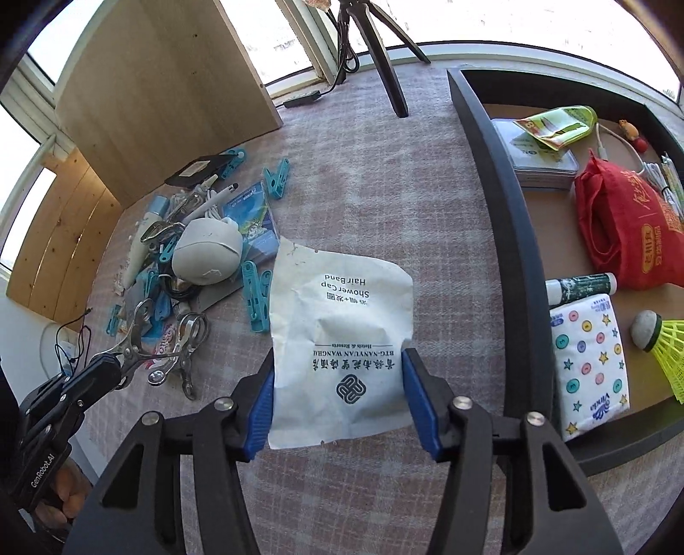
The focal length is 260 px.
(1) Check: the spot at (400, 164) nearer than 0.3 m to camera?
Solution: Yes.
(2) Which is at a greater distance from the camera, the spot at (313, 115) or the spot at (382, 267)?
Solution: The spot at (313, 115).
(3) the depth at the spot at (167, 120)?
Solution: 0.311 m.
